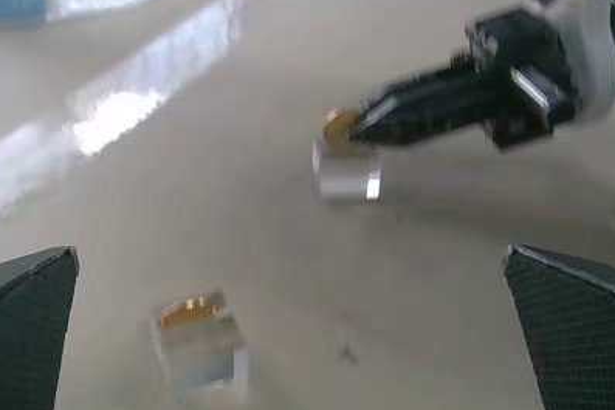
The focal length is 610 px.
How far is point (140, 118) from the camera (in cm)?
37.2
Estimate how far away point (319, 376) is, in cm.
22.9
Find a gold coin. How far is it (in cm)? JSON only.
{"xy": [340, 121], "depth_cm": 31.0}
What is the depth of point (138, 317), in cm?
25.0
